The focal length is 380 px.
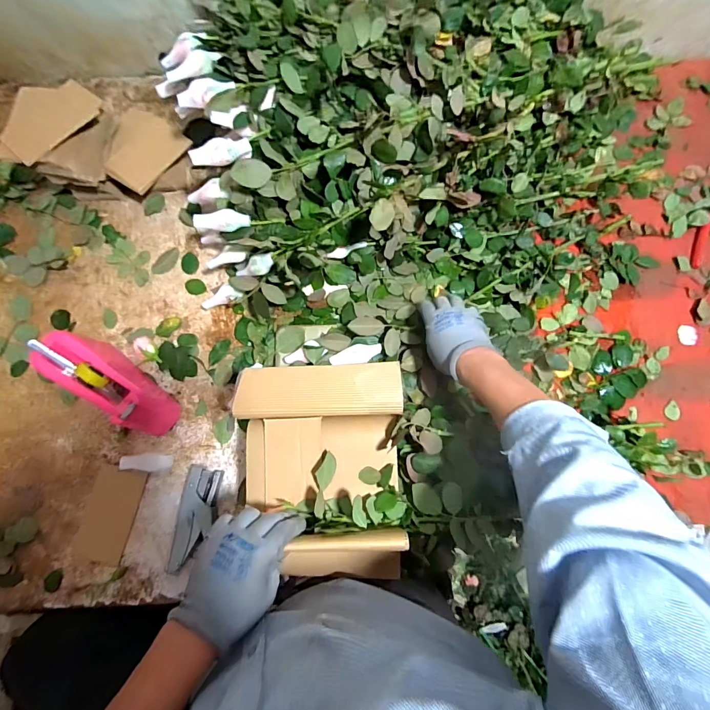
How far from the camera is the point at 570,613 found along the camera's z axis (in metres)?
0.241

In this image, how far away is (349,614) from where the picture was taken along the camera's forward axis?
36.5cm

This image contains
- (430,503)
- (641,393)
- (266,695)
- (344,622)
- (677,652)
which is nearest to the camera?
(677,652)

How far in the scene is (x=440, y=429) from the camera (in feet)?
1.723

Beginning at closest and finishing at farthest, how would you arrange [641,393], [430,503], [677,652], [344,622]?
[677,652]
[344,622]
[430,503]
[641,393]

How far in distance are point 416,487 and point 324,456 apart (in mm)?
131

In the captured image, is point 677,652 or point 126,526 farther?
point 126,526

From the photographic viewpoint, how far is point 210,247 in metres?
0.714

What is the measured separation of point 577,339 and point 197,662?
677 mm

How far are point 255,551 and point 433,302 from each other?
411 mm

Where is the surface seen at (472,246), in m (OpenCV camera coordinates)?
(0.201, -0.186, 0.654)

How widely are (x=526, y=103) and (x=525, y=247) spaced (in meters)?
0.217

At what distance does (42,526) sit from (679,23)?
1.468 metres

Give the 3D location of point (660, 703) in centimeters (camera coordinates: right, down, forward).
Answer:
(14.7, 16.8, 18.4)

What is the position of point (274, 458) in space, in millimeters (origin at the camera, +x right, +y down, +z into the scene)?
(-111, 143, 527)

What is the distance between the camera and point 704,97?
2.602 feet

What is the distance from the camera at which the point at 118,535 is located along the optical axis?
58.0 cm

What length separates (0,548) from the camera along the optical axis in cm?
56.0

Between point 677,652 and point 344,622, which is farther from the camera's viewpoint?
point 344,622

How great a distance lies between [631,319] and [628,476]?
0.492 m

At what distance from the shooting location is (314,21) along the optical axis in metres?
0.581

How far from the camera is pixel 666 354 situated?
0.656 m

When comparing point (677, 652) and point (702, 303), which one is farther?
point (702, 303)
